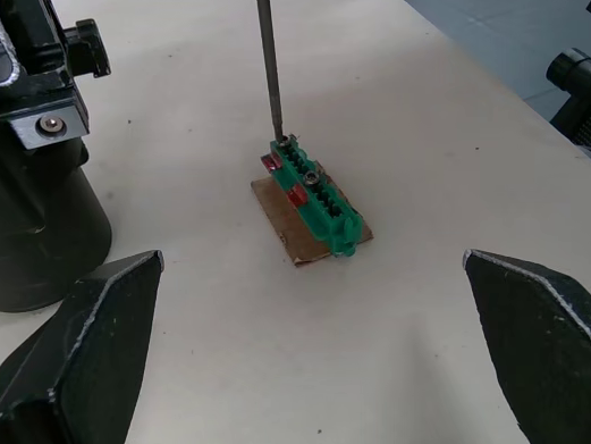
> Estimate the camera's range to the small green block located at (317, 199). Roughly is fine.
Roughly 142 mm.
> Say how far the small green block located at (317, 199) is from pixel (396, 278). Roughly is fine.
Roughly 34 mm.
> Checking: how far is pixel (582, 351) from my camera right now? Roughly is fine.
Roughly 66 mm.
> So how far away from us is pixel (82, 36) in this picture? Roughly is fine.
Roughly 114 mm.
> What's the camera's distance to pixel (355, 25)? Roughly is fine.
Roughly 240 mm.
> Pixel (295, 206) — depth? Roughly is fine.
Roughly 145 mm.
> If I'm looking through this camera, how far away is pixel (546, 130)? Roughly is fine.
Roughly 177 mm.
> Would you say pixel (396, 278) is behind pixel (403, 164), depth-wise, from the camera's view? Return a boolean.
False
